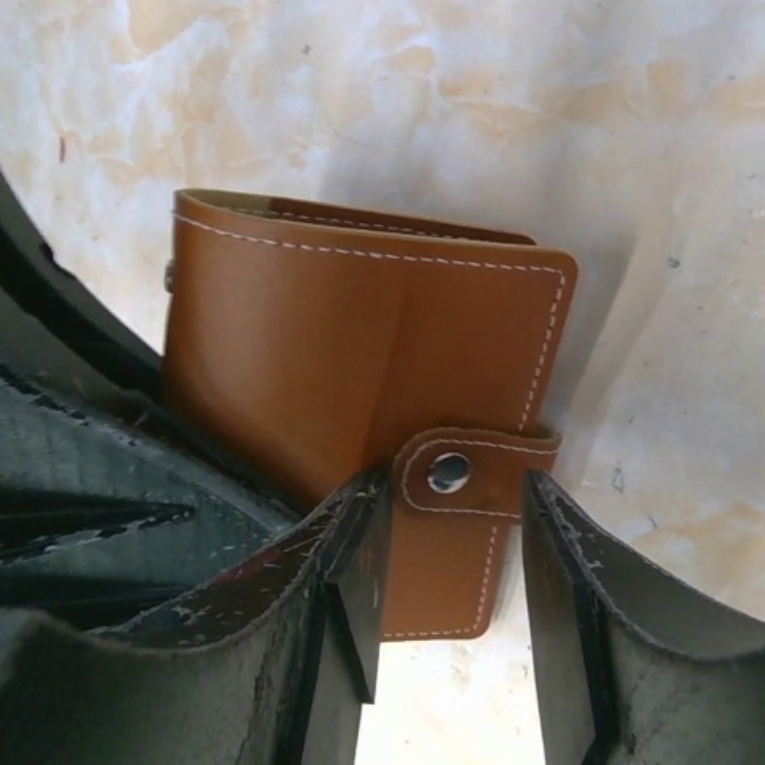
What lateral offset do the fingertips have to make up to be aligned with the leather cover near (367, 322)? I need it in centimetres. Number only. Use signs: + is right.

-1.5

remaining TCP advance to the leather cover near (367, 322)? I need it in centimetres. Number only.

1.1

